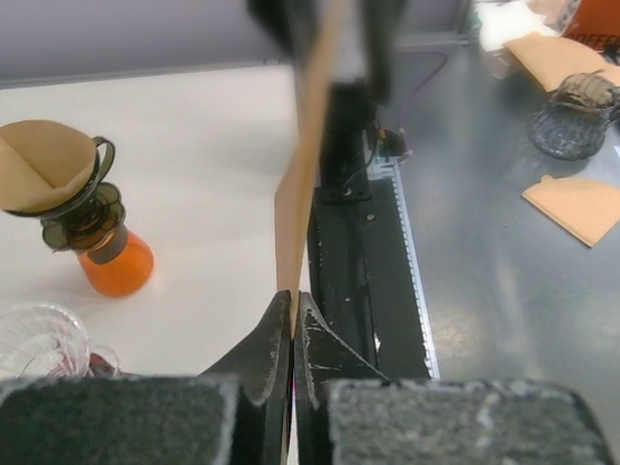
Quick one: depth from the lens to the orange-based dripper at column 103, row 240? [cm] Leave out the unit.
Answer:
48.3
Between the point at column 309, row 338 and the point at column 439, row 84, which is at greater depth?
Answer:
point at column 439, row 84
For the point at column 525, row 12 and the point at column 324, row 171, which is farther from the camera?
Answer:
point at column 525, row 12
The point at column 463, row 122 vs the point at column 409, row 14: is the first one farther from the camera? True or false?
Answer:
False.
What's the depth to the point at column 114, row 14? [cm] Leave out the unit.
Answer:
79.7
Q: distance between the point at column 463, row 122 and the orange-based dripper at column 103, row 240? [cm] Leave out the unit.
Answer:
56.6
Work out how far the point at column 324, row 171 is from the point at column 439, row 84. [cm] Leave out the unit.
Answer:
28.5
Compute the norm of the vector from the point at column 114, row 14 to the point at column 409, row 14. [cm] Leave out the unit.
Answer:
54.3
